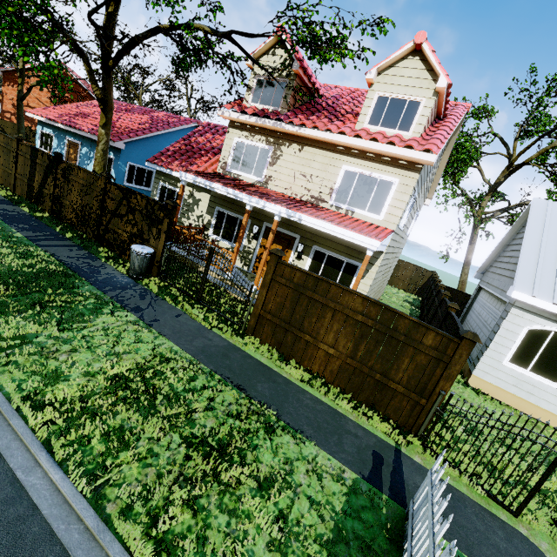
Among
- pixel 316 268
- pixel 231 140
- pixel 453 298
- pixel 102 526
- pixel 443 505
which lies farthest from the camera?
pixel 453 298

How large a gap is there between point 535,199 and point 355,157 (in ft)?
22.3

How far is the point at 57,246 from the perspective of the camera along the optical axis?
9.15 meters

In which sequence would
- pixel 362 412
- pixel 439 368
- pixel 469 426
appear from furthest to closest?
pixel 469 426 > pixel 362 412 > pixel 439 368

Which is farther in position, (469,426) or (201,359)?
(469,426)

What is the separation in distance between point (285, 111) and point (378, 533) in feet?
39.7

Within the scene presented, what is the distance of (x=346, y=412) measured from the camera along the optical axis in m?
5.99

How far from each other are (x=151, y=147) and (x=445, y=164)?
17.0 metres

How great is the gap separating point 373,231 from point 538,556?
285 inches

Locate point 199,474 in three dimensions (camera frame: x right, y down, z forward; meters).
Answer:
(-1.06, 2.65, 3.76)

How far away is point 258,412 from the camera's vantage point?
5094 millimetres

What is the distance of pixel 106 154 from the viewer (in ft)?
40.6

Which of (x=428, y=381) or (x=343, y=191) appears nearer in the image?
(x=428, y=381)

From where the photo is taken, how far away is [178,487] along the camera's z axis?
3572 millimetres

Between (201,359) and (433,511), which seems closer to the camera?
(433,511)

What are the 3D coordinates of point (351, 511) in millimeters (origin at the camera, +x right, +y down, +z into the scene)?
(1034, 3311, 3961)

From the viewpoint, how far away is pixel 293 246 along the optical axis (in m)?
11.0

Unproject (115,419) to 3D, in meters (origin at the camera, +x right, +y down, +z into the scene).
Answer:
(-2.45, 2.11, 4.18)

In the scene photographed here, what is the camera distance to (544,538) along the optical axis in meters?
4.66

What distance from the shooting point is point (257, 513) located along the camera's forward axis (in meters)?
3.51

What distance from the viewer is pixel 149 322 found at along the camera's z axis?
22.1 ft

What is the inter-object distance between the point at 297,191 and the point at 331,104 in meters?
4.19

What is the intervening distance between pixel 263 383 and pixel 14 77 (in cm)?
4414
